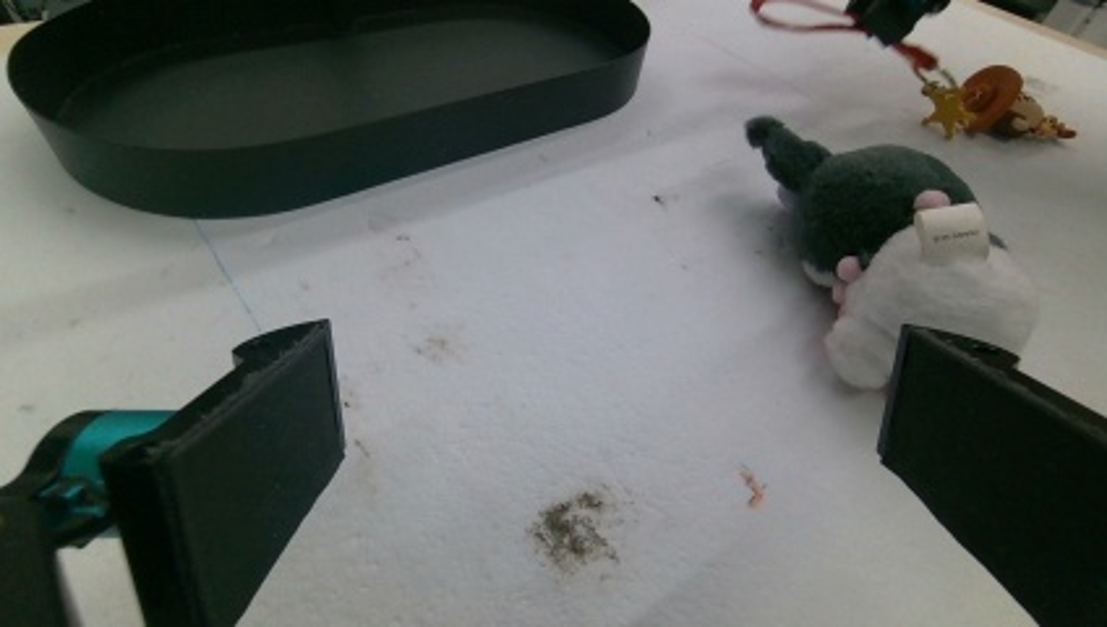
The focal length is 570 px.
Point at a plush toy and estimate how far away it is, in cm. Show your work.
Pixel: (860, 197)
Opposite edges: (804, 266), (973, 203)
Apparent size = √((973 − 804)² + (266 − 203)²) = 180 px
Physical size ≈ 6.2 cm
Distance = focal length × physical size / apparent size = 570 × 6.2 / 180 = 19.6 cm
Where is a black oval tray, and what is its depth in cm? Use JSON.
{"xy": [244, 108], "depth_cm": 26.5}
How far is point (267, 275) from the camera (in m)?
0.200
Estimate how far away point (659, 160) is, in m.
0.284
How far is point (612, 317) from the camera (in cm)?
20.8
